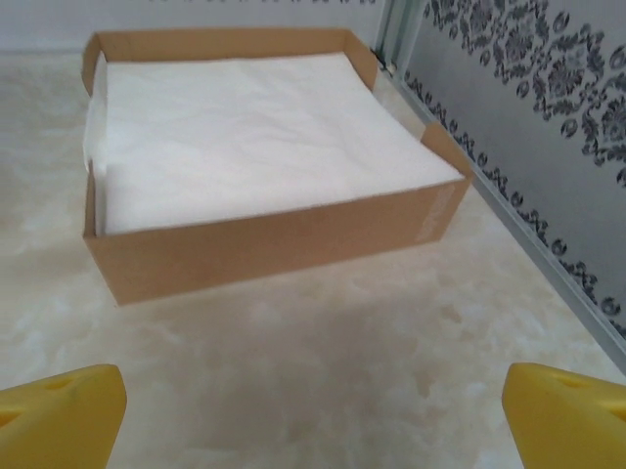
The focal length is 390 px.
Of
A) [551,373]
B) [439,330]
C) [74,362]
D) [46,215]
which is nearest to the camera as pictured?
[551,373]

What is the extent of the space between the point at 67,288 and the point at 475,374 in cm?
22.5

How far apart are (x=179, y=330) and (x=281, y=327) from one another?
0.174ft

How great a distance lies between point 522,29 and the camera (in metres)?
0.33

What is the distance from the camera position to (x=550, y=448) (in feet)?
0.25

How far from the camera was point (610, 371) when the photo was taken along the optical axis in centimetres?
21.3

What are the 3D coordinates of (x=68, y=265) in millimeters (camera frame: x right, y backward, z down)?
(-140, -218, 15)

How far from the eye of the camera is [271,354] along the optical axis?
0.20 metres

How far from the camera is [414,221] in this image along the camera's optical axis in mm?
236

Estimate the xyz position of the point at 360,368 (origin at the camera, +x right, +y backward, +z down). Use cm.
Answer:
(2.4, -19.8, 6.7)

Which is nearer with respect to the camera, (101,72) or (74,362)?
(74,362)

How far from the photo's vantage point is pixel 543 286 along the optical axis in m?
0.25

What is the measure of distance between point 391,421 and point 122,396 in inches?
5.18

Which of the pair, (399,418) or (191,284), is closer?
(399,418)

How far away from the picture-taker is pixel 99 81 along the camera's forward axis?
266 mm

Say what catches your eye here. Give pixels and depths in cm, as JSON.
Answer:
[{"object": "napkin box", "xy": [264, 244], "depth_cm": 20.7}]

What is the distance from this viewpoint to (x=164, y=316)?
8.06 inches

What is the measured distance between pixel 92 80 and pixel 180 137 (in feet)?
0.29
